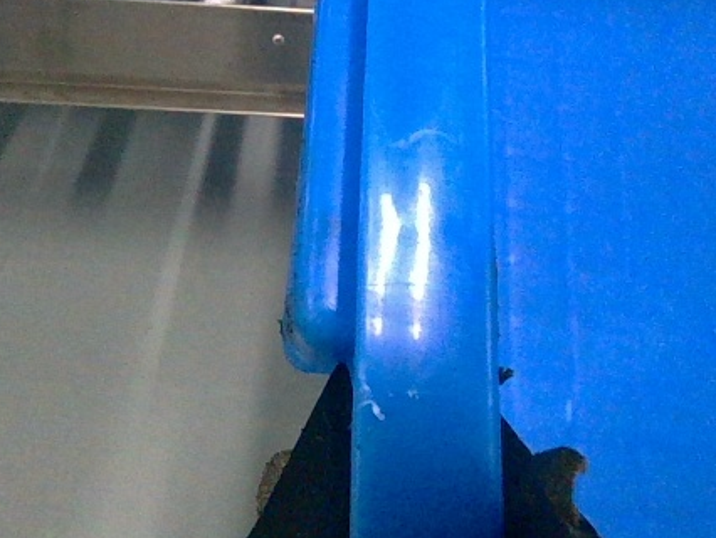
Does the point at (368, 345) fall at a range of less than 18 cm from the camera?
Yep
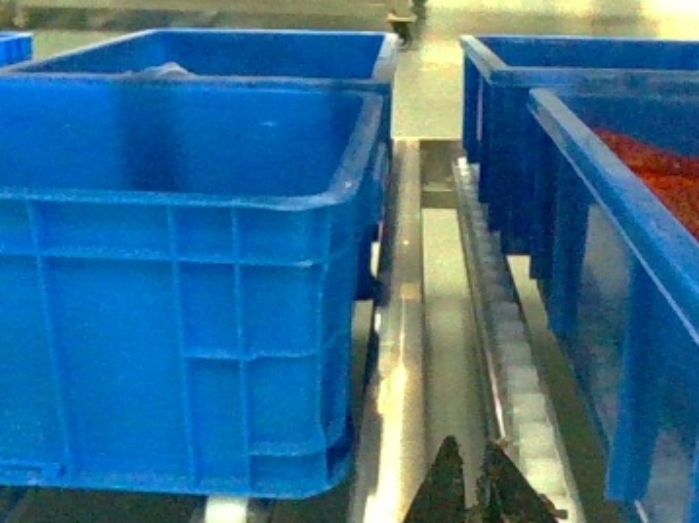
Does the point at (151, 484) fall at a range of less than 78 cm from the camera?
Yep
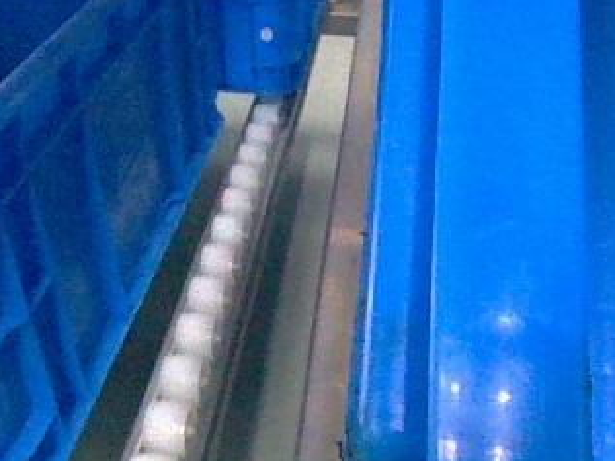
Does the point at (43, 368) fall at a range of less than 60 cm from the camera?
Yep
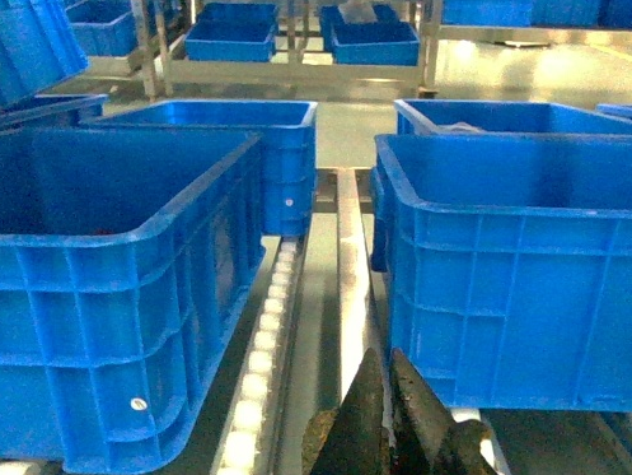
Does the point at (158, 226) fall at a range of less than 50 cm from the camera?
Yep
